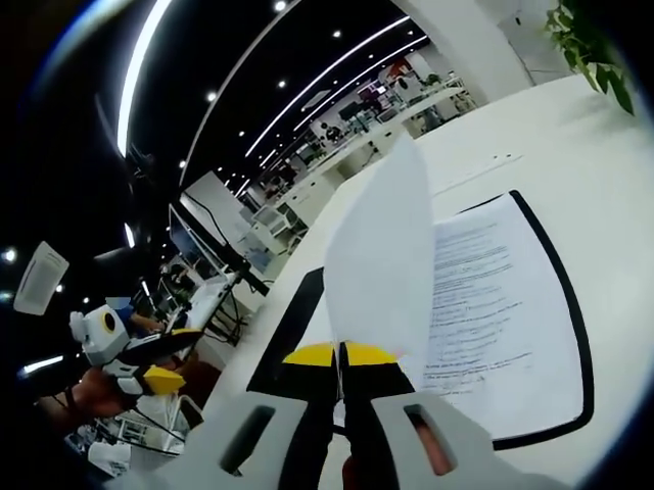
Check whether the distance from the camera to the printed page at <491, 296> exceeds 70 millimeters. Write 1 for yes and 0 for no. 1
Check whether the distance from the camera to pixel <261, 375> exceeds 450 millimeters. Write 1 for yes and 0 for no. 0
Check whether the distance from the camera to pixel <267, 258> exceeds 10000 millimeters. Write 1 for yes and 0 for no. 0
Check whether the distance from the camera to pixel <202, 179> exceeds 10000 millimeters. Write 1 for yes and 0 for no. 0
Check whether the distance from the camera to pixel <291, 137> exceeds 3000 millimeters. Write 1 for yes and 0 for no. 1
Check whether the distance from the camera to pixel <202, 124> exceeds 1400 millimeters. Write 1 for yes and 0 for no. 1
